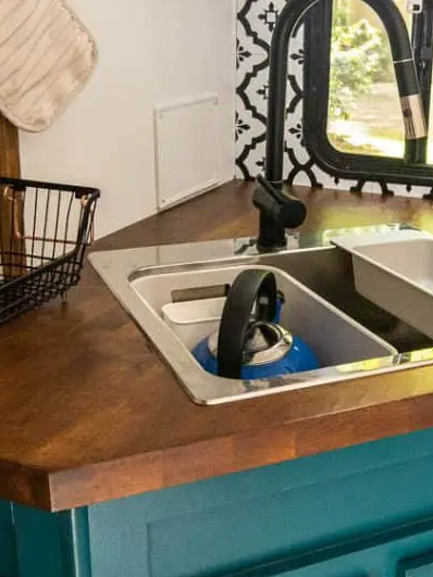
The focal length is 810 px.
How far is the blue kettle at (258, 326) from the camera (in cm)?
114.6
